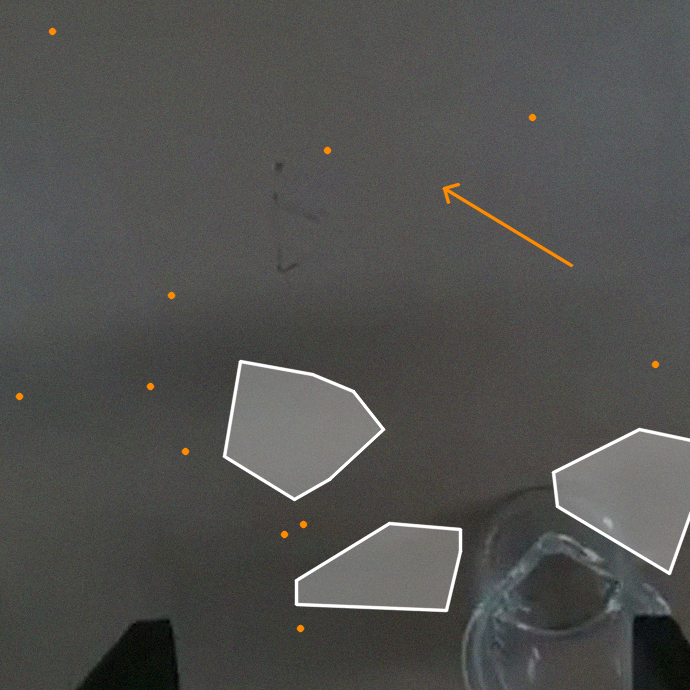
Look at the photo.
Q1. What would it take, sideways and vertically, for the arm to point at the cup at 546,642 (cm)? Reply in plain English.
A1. The in-plane displacement between the gripper axis and the cup at 546,642 amounts to 3.6 cm to the right and 4.6 cm down.

